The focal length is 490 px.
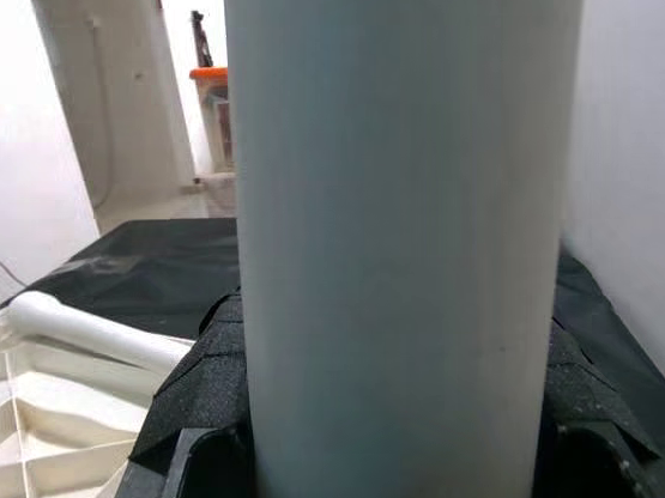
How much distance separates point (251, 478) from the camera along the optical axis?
0.210 feet

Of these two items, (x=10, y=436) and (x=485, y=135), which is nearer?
(x=485, y=135)

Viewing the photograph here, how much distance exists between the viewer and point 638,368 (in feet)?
1.665

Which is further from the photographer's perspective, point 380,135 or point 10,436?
point 10,436

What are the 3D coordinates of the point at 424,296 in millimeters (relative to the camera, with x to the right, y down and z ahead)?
(10, 5, 54)

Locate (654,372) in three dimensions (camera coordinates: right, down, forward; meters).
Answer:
(0.319, 0.123, 0.489)

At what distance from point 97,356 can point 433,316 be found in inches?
22.16

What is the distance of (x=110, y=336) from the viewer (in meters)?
0.528

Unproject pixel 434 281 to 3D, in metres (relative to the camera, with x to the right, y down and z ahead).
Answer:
(0.011, 0.004, 0.054)

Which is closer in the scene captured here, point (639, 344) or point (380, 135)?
point (380, 135)

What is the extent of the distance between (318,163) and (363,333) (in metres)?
0.020

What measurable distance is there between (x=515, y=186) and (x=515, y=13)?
0.67 inches

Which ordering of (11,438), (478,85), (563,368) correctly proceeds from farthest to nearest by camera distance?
1. (11,438)
2. (563,368)
3. (478,85)

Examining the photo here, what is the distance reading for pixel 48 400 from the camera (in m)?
0.486

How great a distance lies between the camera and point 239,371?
67 mm

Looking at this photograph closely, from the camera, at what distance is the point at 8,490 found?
15.01 inches

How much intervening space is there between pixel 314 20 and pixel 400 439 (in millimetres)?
47

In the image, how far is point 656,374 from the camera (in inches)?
19.17

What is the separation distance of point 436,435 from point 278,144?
3.8 centimetres

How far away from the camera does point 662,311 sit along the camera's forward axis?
1.558 feet

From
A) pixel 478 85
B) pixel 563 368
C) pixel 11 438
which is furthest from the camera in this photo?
pixel 11 438

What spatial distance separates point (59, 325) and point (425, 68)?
1.981ft

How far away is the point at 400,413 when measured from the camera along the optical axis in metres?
0.056
